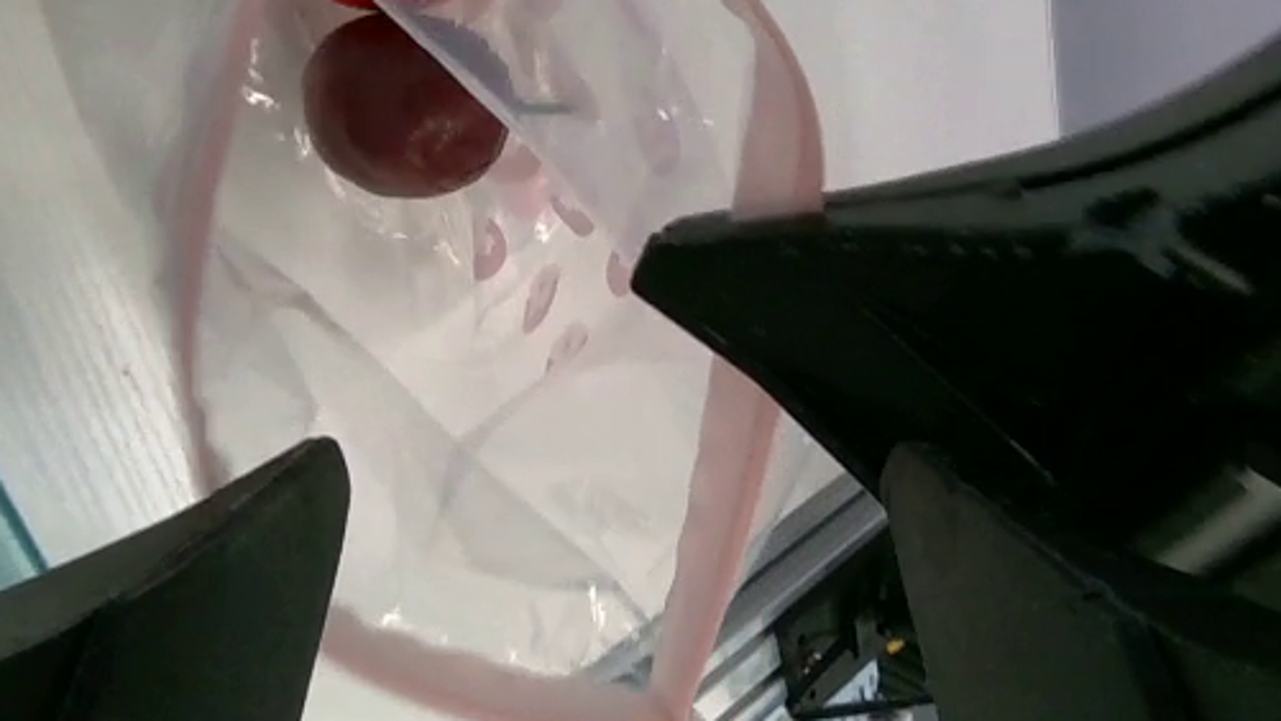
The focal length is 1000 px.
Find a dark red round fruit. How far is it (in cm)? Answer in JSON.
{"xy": [395, 126], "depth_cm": 30.6}
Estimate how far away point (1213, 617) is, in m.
0.081
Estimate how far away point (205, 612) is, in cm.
9.8
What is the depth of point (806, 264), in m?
0.161
